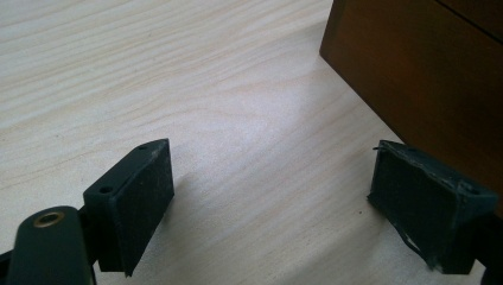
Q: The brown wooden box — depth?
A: Roughly 8.6 centimetres.
